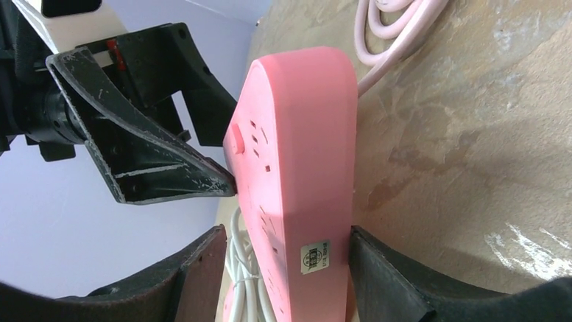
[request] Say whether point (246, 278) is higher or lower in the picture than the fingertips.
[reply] Point (246, 278) is lower in the picture.
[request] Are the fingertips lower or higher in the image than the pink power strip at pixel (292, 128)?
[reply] In the image, the fingertips appear lower than the pink power strip at pixel (292, 128).
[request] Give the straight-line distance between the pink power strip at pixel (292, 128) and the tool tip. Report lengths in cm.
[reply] 6.7 centimetres from the fingertips.
